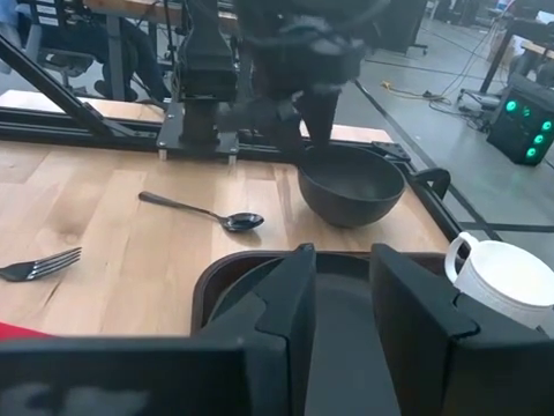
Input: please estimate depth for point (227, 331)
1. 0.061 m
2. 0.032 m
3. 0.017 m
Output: 1
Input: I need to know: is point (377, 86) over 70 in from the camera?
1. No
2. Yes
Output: 2
